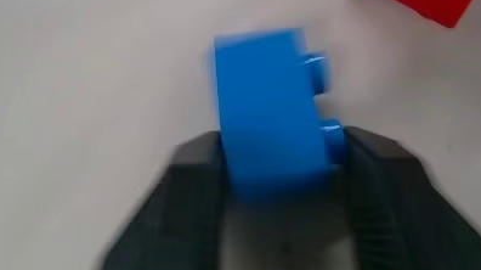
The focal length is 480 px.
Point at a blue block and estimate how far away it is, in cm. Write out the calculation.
Location: (269, 113)
Opposite edges: (262, 32), (292, 192)
Apparent size = √((292 − 262)² + (192 − 32)²) = 163 px
Actual size ≈ 3.4 cm
Distance = focal length × actual size ÷ apparent size = 480 × 3.4 ÷ 163 = 10.0 cm
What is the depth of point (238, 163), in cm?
9.0
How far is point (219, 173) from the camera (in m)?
0.081
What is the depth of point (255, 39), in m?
0.103
